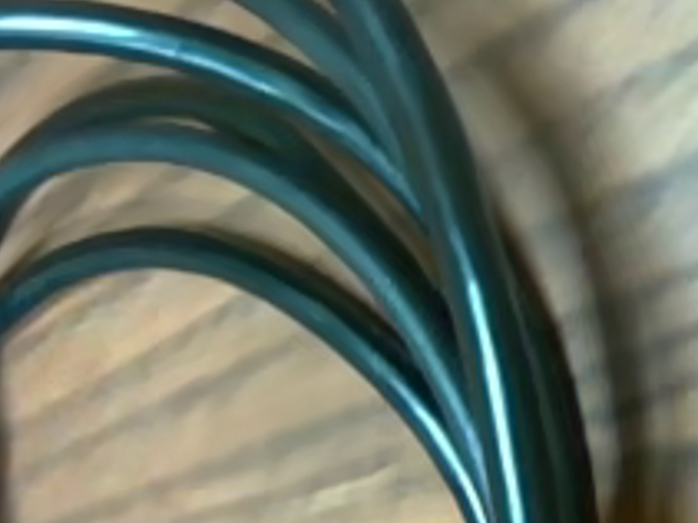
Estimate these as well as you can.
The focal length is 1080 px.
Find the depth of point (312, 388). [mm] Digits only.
119
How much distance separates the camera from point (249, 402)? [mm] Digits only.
125
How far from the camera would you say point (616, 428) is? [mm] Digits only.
95
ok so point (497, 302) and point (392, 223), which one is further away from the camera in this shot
point (392, 223)
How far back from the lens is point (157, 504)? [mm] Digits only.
137
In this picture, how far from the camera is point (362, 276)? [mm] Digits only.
103
